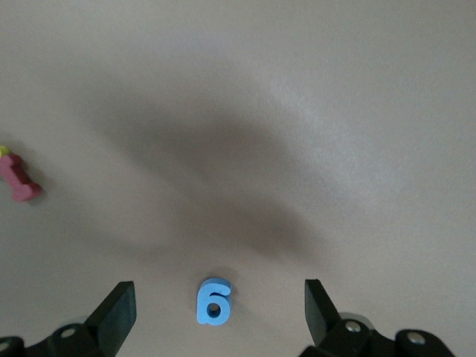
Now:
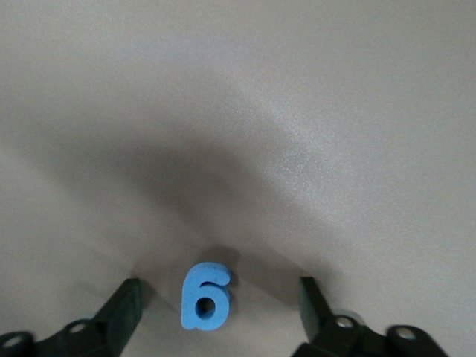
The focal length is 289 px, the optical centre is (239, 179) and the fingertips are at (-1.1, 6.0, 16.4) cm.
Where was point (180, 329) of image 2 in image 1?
[196, 323]
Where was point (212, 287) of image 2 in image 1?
[218, 296]
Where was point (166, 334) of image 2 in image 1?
[186, 326]
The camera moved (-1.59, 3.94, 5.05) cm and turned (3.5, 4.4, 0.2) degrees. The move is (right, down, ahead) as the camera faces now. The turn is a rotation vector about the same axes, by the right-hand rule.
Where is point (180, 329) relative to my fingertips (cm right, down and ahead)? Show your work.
Same point in image 1: (196, 323)
Lens distortion: small
With the camera's turn undone = (196, 323) rotated by (-3.5, -4.4, -0.2) degrees = (172, 348)
Shift in y = 348 - 329 = 19 px
Pixels from centre = 348 - 179 = 169 px
Depth = (focal length · move down - pixels from centre · move ahead) / shift = (289 · 3.94 - 169 · 5.05) / 19 = (1138.66 - 853.45) / 19 = 285.21 / 19 = 15.0 cm
Right of the camera = (x - centre x) · depth / focal length = (180 - 239) · 15.0 / 289 = -3.1 cm
Down from the camera = (y - centre y) · depth / focal length = (329 - 179) · 15.0 / 289 = 7.8 cm
Offset = (right, down, depth) - fingertips = (-3.1, 7.8, 15.0) - (-1.1, 6.0, 16.4) = (-2.0, 1.8, -1.4) cm
Would the fingertips close on that exact spot? maybe
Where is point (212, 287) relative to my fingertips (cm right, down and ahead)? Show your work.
Same point in image 1: (218, 296)
Lens distortion: small
With the camera's turn undone = (218, 296) rotated by (-3.5, -4.4, -0.2) degrees = (195, 318)
Shift in y = 318 - 287 = 31 px
Pixels from centre = 318 - 179 = 139 px
Depth = (focal length · move down - pixels from centre · move ahead) / shift = (289 · 3.94 - 139 · 5.05) / 31 = (1138.66 - 701.95) / 31 = 436.71 / 31 = 14.1 cm
Right of the camera = (x - centre x) · depth / focal length = (212 - 239) · 14.1 / 289 = -1.3 cm
Down from the camera = (y - centre y) · depth / focal length = (287 - 179) · 14.1 / 289 = 5.3 cm
Offset = (right, down, depth) - fingertips = (-1.3, 5.3, 14.1) - (-1.1, 6.0, 16.4) = (-0.2, -0.7, -2.3) cm
Would the fingertips close on that exact spot? yes
